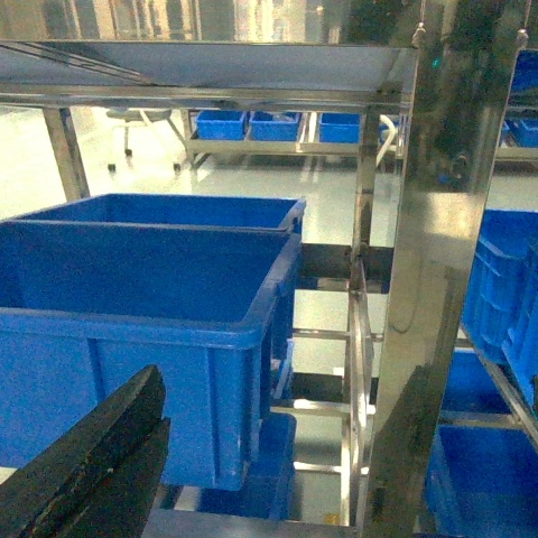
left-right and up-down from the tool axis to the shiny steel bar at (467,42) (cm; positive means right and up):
[5, 6]
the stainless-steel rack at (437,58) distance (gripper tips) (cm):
13
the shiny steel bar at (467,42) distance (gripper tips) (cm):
14
